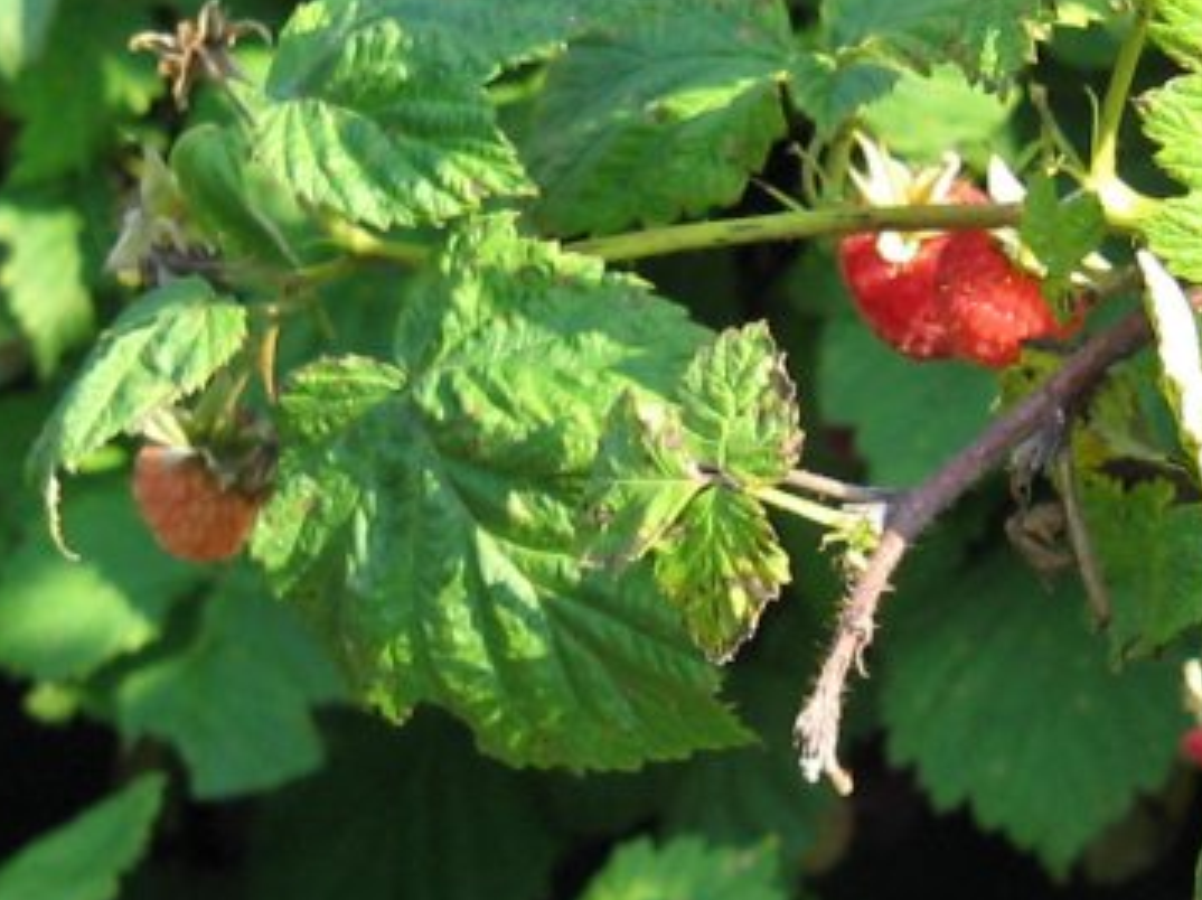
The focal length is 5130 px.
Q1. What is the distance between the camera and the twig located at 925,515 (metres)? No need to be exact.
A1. 0.53 metres

